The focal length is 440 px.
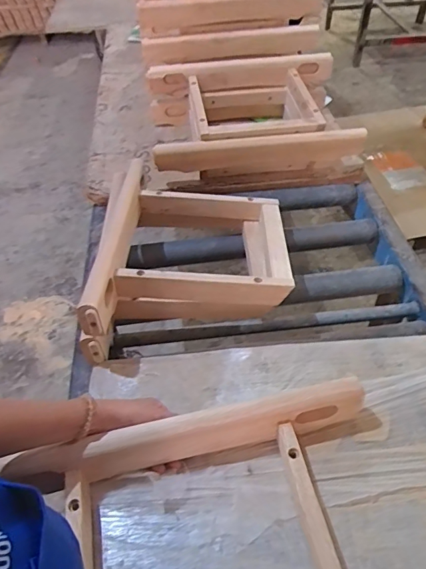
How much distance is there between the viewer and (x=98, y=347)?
68.9 centimetres

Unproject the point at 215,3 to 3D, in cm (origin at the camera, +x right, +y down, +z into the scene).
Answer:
(0.8, -72.8, 115.4)

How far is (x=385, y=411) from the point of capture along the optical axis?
2.038 feet

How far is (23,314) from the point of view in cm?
168.7

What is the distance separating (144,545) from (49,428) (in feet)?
0.597

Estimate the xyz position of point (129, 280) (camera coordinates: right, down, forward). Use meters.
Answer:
(-0.134, -0.006, 0.712)

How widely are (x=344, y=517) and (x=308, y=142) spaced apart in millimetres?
782

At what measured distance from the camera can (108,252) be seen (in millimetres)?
735

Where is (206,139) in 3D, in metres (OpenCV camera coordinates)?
(-0.016, -0.323, 0.992)

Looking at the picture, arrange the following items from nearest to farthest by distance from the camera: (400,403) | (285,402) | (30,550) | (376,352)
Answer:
(30,550)
(285,402)
(400,403)
(376,352)

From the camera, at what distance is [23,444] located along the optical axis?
497mm

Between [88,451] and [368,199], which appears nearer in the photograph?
[88,451]

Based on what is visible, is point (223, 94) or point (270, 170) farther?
point (223, 94)

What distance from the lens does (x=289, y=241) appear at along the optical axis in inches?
38.39

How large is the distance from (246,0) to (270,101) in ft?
0.862

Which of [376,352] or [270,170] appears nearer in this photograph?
[376,352]

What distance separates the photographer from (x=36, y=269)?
5.947 ft

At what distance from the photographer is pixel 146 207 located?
90.7cm

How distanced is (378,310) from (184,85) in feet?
2.505

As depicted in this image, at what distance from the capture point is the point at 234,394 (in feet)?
2.140

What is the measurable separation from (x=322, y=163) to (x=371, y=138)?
1.328 m

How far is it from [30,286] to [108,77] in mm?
853

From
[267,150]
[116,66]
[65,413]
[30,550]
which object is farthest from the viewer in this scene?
[116,66]
